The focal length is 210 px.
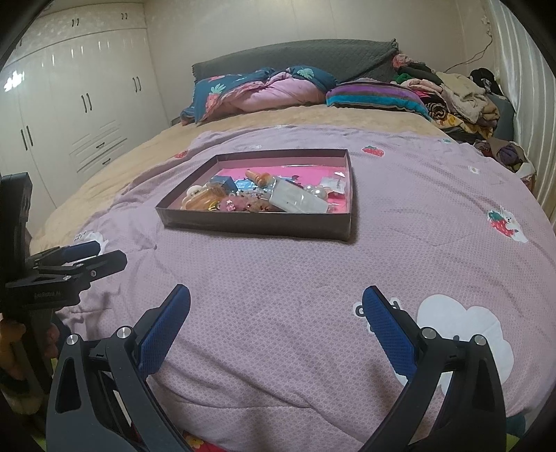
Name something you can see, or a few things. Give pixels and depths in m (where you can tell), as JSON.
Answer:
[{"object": "long clear packet", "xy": [299, 202]}, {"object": "grey headboard", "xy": [295, 59], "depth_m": 1.579}]

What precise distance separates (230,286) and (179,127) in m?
1.730

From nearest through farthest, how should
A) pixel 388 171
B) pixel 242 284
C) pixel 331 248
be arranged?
1. pixel 242 284
2. pixel 331 248
3. pixel 388 171

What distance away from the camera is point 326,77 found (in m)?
1.104

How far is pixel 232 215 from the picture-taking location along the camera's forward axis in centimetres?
27.0

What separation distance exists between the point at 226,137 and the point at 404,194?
59.6 centimetres

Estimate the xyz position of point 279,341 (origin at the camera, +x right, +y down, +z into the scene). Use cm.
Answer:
(0.3, 9.8, 16.7)

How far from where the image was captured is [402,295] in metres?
0.176

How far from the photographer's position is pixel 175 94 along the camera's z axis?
86.30 inches

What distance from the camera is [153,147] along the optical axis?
1036mm

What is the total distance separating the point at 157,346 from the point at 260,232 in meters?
0.217

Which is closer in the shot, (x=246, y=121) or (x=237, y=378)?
(x=237, y=378)

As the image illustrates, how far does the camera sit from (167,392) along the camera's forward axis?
0.141 meters

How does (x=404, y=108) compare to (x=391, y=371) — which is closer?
(x=391, y=371)

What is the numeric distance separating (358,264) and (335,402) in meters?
0.144

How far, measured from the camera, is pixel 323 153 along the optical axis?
1.347 ft

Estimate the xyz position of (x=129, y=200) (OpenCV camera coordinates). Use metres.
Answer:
(-0.379, -0.072, 0.453)

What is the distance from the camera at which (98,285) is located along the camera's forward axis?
24.0cm
